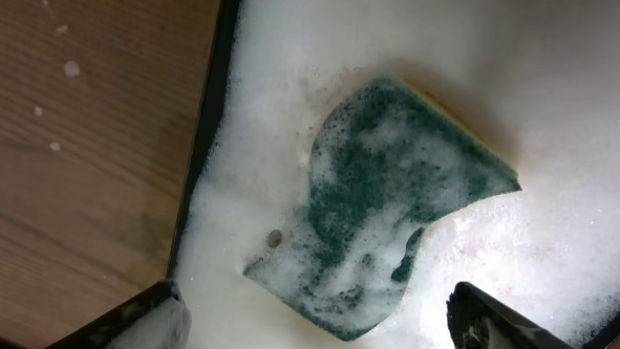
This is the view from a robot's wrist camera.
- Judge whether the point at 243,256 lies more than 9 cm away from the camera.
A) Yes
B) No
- A
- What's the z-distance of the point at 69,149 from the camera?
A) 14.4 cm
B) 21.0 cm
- B
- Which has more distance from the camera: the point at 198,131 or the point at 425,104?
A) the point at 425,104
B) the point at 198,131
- B
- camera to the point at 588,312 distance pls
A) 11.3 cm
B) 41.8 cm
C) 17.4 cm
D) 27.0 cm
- C
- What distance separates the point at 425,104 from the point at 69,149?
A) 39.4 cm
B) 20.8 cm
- B
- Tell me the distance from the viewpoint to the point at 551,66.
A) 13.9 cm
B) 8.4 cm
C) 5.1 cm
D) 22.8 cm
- A
